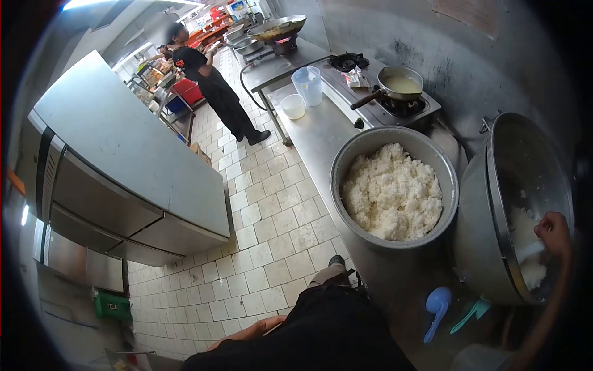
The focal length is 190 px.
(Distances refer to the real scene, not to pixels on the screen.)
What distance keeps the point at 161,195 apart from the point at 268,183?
1059 millimetres

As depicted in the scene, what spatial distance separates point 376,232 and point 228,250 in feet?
5.014

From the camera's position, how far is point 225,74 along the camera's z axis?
3643mm

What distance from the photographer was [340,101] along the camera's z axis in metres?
0.814

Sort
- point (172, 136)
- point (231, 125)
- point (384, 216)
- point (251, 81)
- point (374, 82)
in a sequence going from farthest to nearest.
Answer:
point (231, 125) > point (251, 81) > point (172, 136) > point (374, 82) > point (384, 216)

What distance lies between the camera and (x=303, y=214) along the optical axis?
158.4 centimetres

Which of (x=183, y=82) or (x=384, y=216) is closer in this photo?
(x=384, y=216)

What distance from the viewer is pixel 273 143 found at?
206.2 cm

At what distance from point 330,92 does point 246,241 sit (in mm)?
1361

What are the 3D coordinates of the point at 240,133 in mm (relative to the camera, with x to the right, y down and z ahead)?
(-683, -612, 2105)

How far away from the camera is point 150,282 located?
158.2 cm

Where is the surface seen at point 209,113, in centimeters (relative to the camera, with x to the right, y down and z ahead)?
(-150.4, -121.7, 279.1)

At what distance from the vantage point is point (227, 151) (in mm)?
2236

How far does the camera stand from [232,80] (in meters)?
3.310

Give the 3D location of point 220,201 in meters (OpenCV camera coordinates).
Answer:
(-0.718, 0.147, 1.648)

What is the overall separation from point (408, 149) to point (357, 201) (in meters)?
0.255

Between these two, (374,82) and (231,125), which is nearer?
(374,82)

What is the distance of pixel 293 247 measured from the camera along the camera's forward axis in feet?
4.833

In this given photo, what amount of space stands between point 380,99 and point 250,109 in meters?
2.254

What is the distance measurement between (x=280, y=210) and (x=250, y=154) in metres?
0.825

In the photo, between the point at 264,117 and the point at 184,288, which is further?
the point at 264,117

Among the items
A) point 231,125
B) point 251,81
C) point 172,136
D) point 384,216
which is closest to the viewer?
point 384,216

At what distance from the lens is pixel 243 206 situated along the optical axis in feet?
5.843
